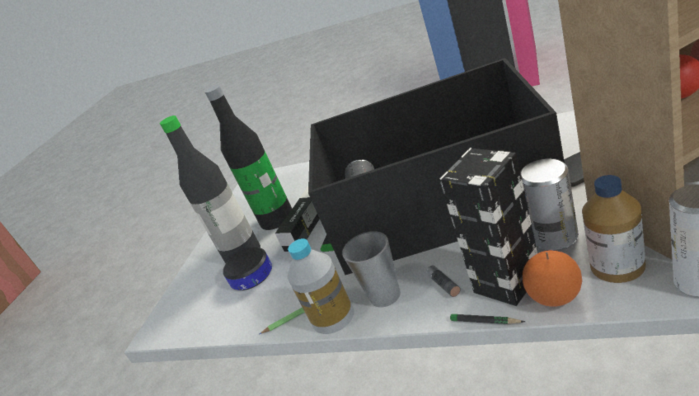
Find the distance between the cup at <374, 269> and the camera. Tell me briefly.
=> It's 79.5 centimeters away.
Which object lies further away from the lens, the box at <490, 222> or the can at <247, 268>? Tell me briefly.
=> That would be the can.
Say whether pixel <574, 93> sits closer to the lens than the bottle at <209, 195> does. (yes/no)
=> yes
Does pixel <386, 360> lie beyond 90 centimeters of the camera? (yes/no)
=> yes
